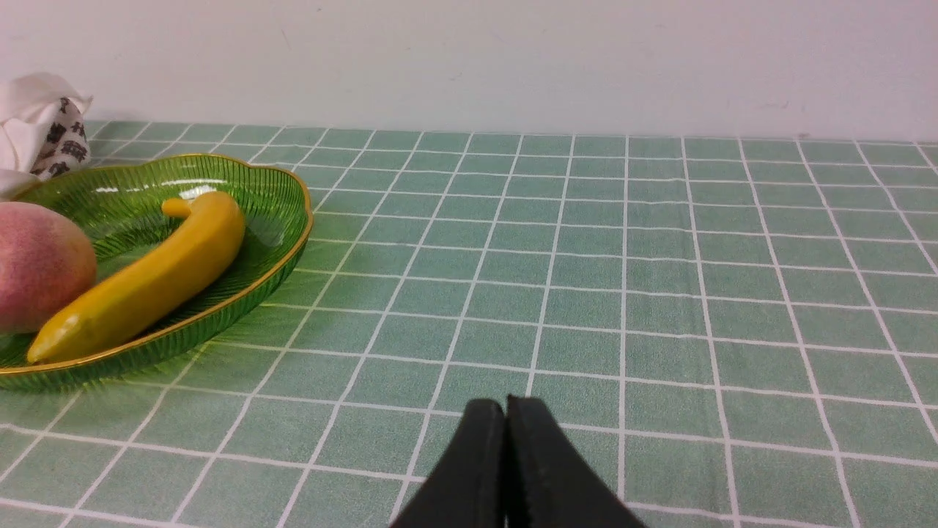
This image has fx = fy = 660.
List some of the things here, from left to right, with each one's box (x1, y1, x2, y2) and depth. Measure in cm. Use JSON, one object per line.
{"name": "green plate", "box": [0, 154, 313, 390], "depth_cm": 49.2}
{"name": "white patterned cloth", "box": [0, 73, 92, 201], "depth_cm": 51.4}
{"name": "red peach", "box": [0, 202, 97, 333], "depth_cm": 36.2}
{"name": "yellow banana", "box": [26, 191, 245, 364], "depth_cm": 41.2}

